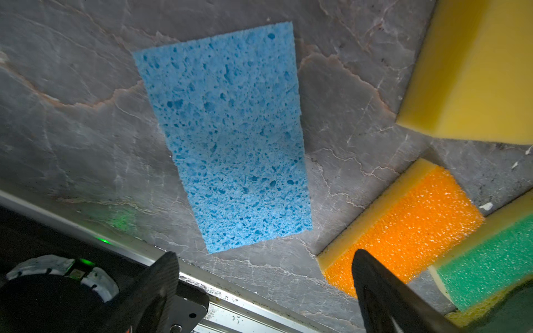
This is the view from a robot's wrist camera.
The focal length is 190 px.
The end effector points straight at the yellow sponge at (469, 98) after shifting 0.105 m right and 0.070 m up.
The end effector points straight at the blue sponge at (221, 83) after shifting 0.022 m left and 0.077 m up.
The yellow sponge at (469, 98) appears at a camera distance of 0.095 m.
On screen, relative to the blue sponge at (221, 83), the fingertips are lower.
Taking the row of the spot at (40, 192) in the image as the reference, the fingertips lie below it.
